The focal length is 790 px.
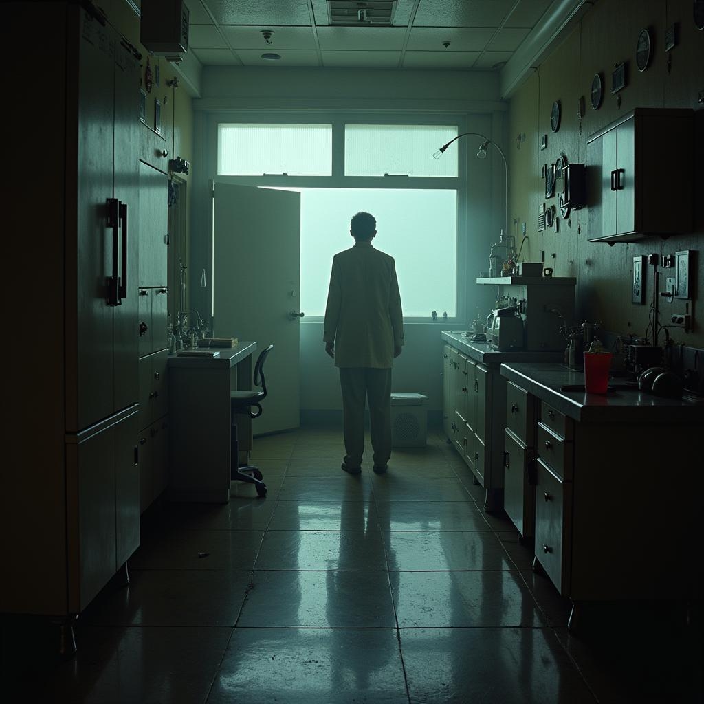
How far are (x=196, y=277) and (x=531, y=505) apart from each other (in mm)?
4429

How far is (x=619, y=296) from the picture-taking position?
4355 millimetres

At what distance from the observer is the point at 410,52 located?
6.80m

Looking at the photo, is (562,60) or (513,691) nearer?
(513,691)

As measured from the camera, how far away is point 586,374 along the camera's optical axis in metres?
3.19

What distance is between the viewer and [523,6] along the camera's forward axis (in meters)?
5.55

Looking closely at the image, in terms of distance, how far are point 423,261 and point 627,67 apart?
364 cm

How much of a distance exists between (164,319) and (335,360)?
1.41 meters

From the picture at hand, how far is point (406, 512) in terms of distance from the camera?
466cm

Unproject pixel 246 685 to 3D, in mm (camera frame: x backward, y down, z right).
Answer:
(-2547, 1068, -338)

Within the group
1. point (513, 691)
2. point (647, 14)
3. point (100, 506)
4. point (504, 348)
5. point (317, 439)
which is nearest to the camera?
point (513, 691)

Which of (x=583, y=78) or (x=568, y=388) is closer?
(x=568, y=388)

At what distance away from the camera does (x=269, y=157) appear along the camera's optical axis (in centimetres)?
753

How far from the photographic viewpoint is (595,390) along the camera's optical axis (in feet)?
10.4

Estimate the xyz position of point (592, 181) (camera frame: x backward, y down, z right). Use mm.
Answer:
(-4727, -1016, 1434)

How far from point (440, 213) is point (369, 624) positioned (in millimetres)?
5246

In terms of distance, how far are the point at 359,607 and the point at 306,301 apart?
15.7ft

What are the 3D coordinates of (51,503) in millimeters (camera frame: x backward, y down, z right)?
(-2750, 525, -1041)

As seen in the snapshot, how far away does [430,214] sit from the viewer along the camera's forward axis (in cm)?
766

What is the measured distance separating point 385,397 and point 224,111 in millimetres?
3359

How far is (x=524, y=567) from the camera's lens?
3.73 m

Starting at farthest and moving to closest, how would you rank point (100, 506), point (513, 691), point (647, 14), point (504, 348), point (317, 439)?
point (317, 439)
point (504, 348)
point (647, 14)
point (100, 506)
point (513, 691)
